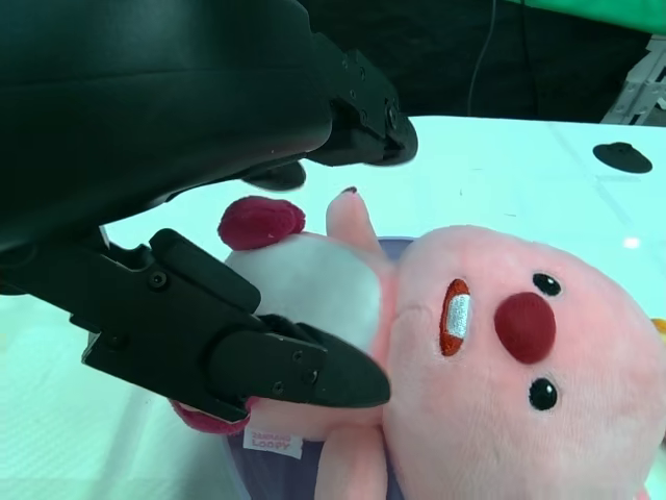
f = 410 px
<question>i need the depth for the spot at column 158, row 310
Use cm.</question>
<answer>8.2</answer>
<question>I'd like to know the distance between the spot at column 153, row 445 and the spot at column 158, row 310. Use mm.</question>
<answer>154</answer>
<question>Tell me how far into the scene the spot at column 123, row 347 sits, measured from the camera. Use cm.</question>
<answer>7.9</answer>
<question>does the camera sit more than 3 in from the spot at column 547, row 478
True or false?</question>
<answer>true</answer>
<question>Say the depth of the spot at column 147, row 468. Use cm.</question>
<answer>19.2</answer>
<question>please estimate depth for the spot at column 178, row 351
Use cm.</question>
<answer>8.6</answer>
